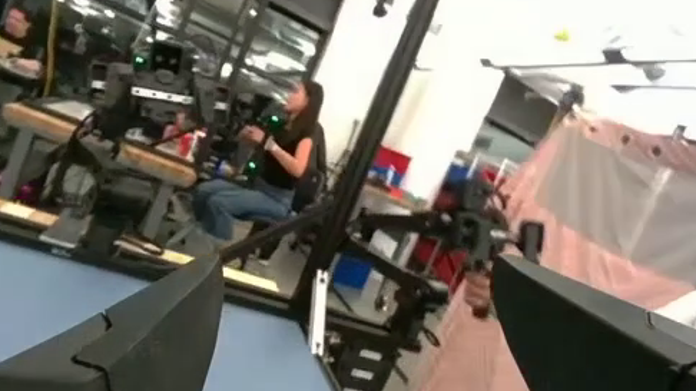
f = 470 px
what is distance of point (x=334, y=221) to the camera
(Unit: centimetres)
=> 85.2cm.
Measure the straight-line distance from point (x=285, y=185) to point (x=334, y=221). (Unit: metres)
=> About 2.122m apart.
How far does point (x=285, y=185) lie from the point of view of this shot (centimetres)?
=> Around 293.7cm.
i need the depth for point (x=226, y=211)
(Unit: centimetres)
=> It's about 267.2cm away.
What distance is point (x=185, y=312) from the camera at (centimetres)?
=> Looks like 8.1cm.
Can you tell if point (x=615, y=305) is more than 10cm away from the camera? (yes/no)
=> no
